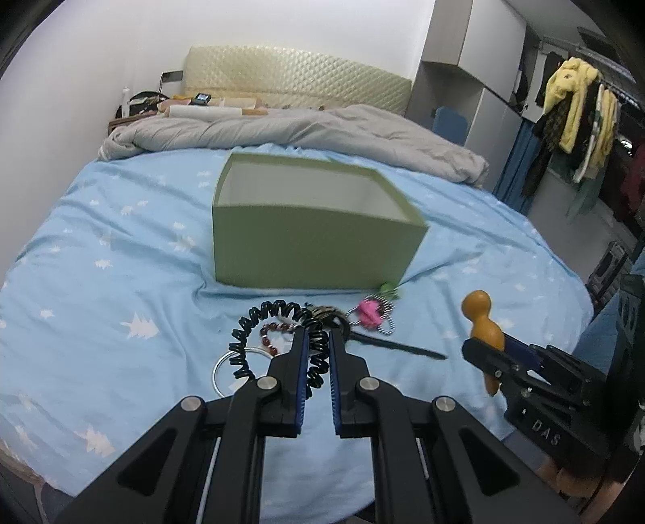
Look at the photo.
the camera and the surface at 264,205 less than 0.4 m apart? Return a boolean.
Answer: True
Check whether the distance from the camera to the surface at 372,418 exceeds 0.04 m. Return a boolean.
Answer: True
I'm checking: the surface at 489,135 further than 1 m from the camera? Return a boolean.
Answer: True
